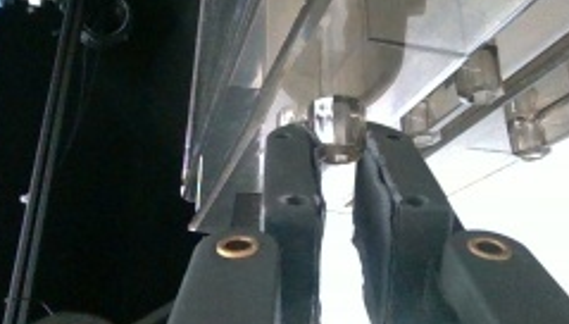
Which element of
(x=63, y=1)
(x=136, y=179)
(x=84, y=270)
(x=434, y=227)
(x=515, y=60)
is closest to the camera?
(x=434, y=227)

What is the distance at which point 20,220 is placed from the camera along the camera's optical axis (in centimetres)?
114.8

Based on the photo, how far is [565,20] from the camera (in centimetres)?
10.3

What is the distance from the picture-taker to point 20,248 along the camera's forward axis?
107.3 centimetres

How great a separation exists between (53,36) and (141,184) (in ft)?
1.544

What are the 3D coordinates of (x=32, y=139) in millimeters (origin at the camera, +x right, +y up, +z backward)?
(-599, 55, -1219)

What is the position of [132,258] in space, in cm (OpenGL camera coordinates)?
(-35.1, -22.0, -120.5)

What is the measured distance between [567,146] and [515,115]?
0.081ft

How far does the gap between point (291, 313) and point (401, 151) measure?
33 mm

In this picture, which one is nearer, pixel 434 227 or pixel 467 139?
pixel 434 227

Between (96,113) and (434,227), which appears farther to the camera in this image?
(96,113)

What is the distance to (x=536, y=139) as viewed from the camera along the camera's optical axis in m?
0.143

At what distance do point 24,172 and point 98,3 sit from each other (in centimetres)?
52.3

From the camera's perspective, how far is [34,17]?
1.343 m

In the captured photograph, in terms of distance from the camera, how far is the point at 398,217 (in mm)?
75

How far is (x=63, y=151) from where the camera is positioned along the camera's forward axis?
122.7cm

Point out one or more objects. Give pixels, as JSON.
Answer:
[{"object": "small clear drawer knob", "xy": [339, 127]}]

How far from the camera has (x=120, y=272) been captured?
1.186 meters
